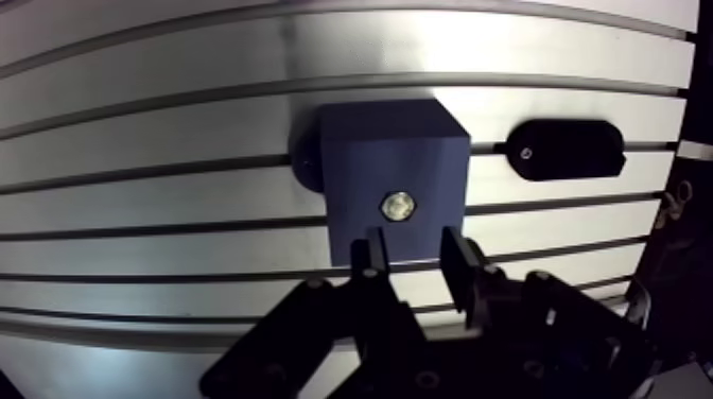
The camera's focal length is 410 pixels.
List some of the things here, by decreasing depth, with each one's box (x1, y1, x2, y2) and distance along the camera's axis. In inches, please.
- black plastic part: [504, 119, 626, 181]; 10.1 in
- black plastic part: [290, 120, 324, 193]; 10.1 in
- blue box: [318, 99, 470, 266]; 7.7 in

